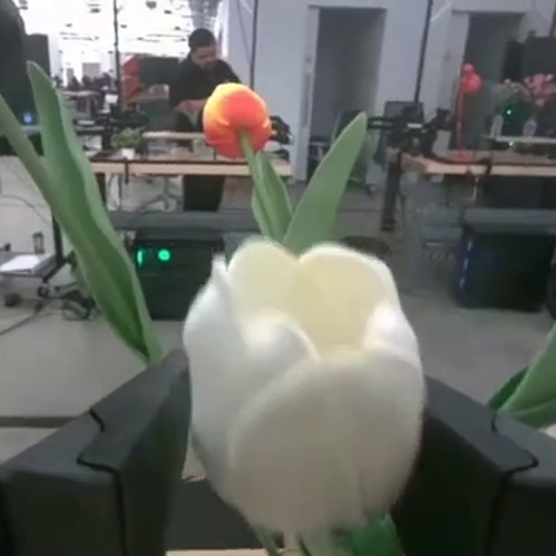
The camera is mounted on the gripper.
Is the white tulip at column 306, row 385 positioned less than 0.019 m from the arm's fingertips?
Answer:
No
